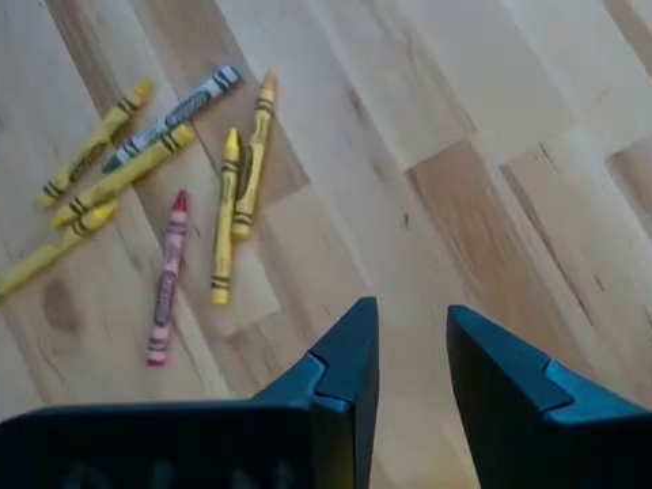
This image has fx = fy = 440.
(1) To approach the yellow crayon located at (x=121, y=113) from its side facing toward the gripper, should you come in from the left or right, in the camera's view?
Solution: Right
(2) To extend this photo's scene beyond the gripper, continuing away from the yellow crayon located at (x=121, y=113), should I add canvas on the right or left edge?
Solution: Right
(3) Is it true that the red crayon located at (x=175, y=232) is anywhere but the left half of the image?
Solution: No
